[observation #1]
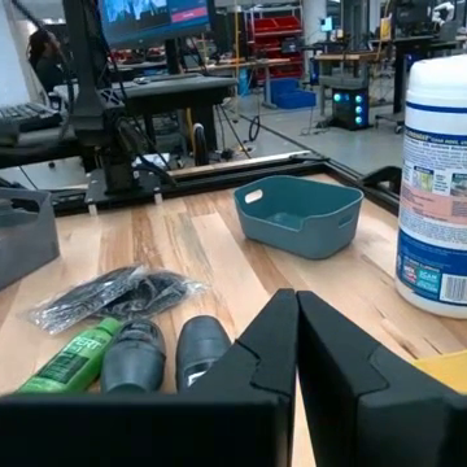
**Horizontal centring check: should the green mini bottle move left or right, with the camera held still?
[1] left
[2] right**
2

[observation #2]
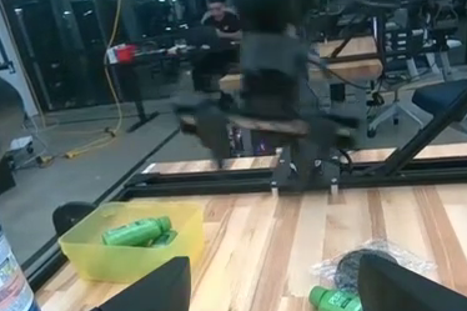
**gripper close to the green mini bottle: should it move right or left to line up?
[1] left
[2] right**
2

